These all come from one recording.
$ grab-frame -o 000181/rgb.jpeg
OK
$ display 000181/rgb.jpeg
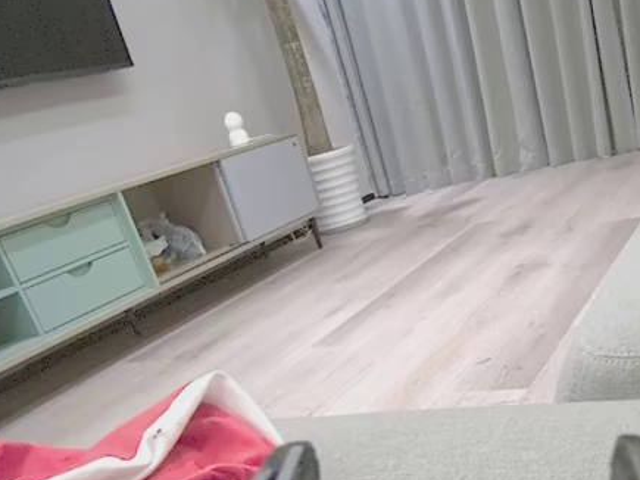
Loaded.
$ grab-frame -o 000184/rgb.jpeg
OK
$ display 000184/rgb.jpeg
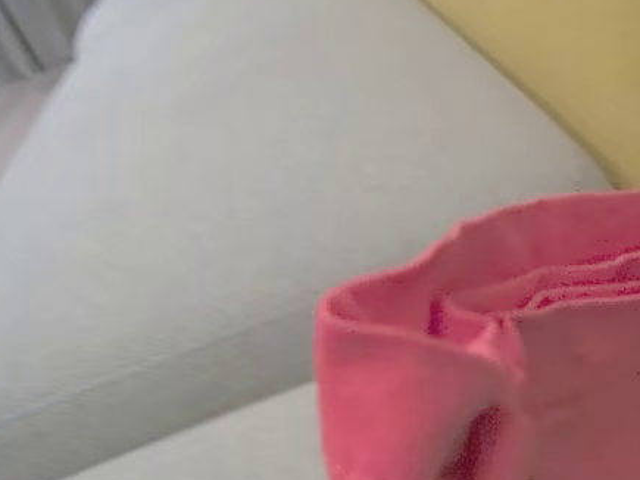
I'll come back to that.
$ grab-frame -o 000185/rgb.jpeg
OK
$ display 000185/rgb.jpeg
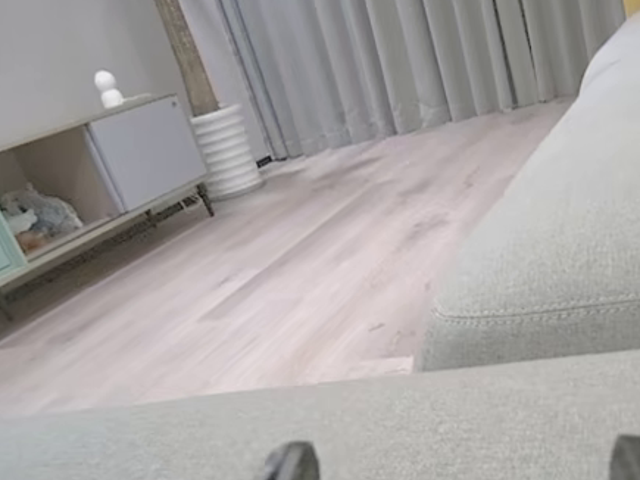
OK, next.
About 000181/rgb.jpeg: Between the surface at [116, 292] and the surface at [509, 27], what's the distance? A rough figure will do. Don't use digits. Eight feet.
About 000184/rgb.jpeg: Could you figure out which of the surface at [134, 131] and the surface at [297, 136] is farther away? The surface at [134, 131].
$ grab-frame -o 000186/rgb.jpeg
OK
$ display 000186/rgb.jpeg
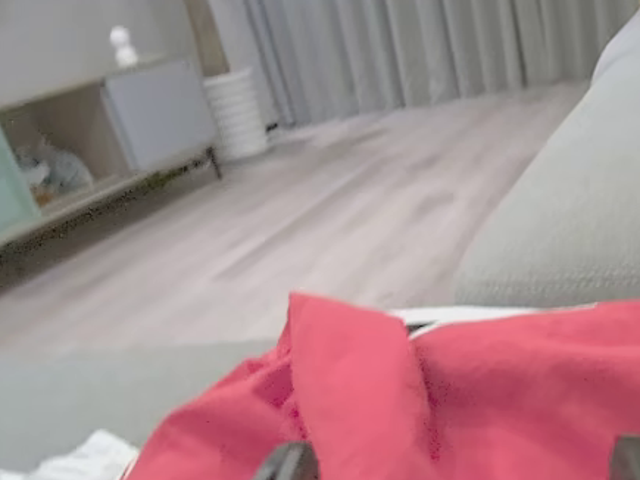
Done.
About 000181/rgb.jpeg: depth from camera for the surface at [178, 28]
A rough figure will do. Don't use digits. Eleven feet.
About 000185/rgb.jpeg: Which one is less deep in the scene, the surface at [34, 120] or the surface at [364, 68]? The surface at [34, 120].
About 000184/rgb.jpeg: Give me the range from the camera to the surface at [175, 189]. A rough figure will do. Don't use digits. Two feet.
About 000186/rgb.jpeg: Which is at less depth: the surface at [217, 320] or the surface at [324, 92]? The surface at [217, 320].
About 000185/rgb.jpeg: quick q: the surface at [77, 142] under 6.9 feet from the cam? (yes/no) No.
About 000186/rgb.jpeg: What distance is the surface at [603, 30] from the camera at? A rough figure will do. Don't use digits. Eleven feet.
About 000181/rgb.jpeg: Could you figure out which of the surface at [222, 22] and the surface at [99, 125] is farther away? The surface at [222, 22].
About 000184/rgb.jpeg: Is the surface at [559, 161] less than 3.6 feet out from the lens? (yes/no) Yes.
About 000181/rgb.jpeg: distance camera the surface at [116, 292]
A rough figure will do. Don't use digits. Eight feet.
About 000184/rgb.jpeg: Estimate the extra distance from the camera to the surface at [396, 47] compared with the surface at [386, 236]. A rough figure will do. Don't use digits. One foot.
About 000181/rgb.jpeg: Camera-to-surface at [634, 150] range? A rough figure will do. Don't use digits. Eleven feet.
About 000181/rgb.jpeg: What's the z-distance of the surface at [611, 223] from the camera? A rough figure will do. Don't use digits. Seven feet.
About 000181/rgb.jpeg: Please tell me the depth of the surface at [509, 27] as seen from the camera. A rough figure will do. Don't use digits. Twelve feet.
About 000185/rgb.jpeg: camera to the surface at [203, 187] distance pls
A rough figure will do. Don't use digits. Eleven feet.
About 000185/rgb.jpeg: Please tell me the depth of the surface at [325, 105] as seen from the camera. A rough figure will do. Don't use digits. Thirteen feet.
